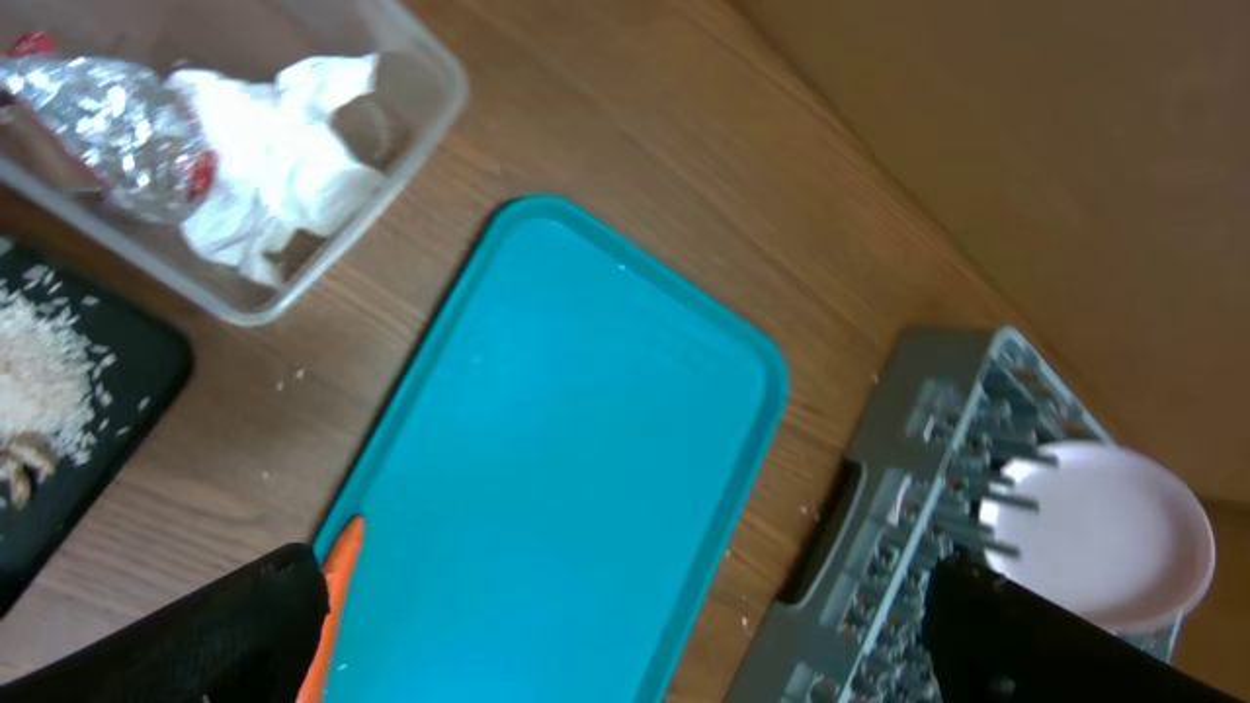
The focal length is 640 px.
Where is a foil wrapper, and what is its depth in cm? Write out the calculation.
Pixel: (124, 124)
Opposite edges: (74, 156), (157, 76)
Apparent size = √((157 − 74)² + (156 − 76)²) = 115 px
Physical size ≈ 6.0 cm
Depth = focal length × physical size / apparent size = 640 × 6.0 / 115 = 33.4 cm
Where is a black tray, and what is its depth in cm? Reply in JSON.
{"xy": [149, 373], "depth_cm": 36.1}
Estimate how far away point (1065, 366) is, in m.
0.79
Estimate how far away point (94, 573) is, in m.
0.36
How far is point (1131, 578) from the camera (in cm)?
60.3
